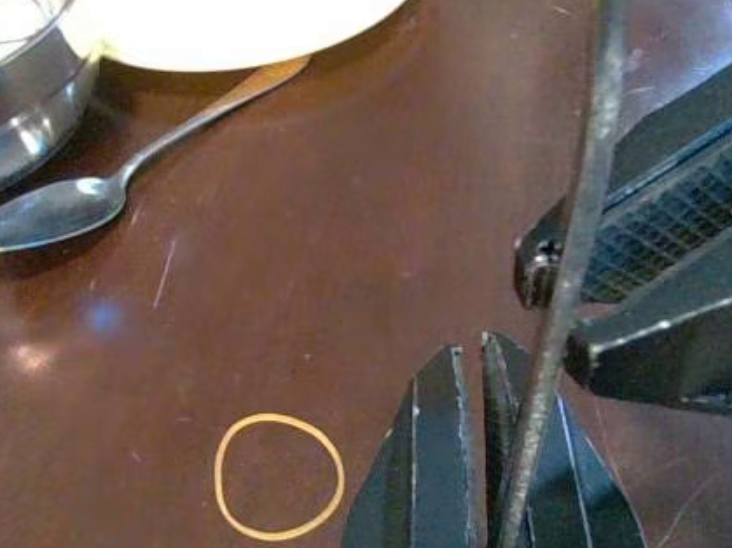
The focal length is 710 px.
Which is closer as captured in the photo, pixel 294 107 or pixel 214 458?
pixel 214 458

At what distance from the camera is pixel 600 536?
0.070 m

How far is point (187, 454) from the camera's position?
0.213 meters

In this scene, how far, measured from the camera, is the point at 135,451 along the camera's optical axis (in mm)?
215

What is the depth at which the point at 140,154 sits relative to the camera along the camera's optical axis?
304mm

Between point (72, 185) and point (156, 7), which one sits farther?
point (156, 7)

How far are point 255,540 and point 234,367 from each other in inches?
2.26

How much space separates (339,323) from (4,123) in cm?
14.3

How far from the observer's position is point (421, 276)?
0.250 meters

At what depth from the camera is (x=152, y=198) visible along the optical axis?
29.2 centimetres

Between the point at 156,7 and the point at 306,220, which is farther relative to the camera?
the point at 156,7

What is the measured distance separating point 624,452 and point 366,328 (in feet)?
0.291

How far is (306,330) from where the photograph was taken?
0.785 ft

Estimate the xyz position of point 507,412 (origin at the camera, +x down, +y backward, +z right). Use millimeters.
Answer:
(16, -84, 17)

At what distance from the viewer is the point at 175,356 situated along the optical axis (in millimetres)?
237

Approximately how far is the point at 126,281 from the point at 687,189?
22.4 cm

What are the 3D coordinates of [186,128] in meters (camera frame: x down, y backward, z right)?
(-0.065, -0.320, -0.079)
